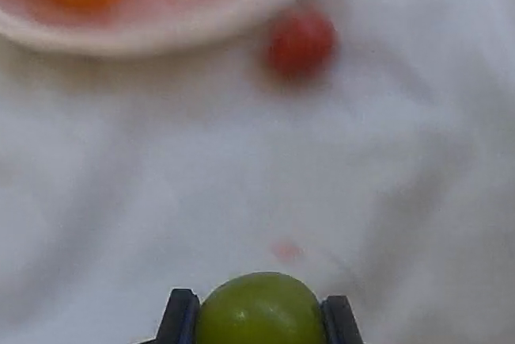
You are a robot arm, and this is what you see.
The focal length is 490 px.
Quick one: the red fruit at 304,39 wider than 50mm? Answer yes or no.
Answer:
no
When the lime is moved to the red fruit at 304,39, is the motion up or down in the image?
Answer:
up
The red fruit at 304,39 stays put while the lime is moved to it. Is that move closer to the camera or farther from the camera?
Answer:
farther
